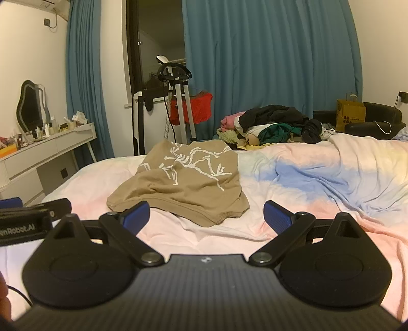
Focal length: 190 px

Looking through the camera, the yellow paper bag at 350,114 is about four feet away.
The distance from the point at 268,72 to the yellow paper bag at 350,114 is three feet.
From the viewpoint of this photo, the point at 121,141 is six feet away.
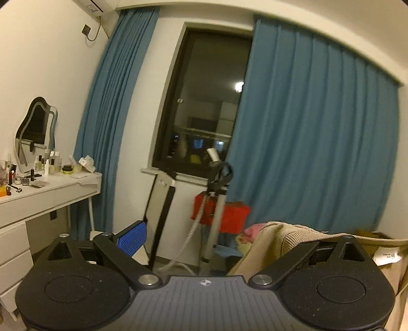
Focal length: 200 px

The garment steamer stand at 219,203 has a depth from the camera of three feet.
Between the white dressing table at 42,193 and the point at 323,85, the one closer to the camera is the white dressing table at 42,193.
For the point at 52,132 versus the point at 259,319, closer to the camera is the point at 259,319.
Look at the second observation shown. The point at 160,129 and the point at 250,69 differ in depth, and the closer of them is the point at 250,69.
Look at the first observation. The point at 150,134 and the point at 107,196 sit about five feet from each other.
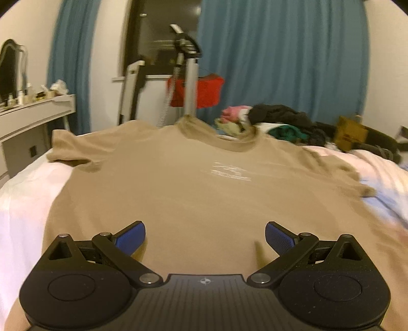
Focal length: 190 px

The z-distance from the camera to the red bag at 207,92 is four feet.
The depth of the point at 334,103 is five feet.
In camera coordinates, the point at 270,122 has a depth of four feet.
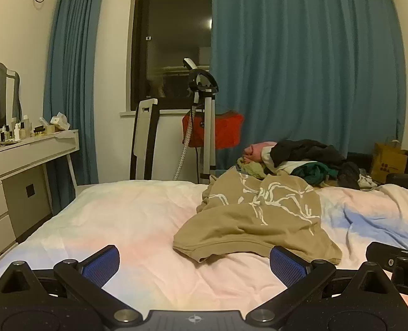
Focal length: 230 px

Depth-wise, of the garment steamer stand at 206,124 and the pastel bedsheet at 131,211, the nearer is the pastel bedsheet.
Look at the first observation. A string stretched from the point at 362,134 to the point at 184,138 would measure four feet.
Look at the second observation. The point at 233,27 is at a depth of five feet.
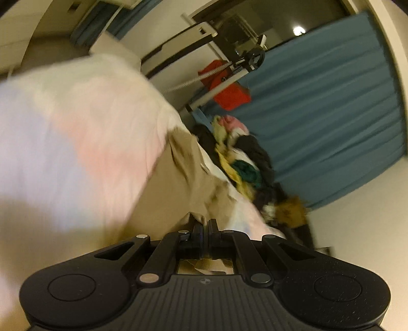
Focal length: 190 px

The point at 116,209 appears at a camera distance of one foot.
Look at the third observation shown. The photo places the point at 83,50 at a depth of four feet.
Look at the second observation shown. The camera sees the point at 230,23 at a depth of five feet.
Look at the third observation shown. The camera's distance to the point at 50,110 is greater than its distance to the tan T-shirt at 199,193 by two feet.
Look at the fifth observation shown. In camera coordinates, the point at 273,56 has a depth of four feet.
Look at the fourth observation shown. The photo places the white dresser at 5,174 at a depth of three feet.
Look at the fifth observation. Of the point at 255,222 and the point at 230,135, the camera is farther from the point at 230,135.
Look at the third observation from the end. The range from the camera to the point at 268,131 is four feet.
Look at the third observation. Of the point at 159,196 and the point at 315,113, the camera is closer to the point at 159,196.
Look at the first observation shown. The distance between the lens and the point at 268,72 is five feet.
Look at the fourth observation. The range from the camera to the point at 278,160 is four feet.
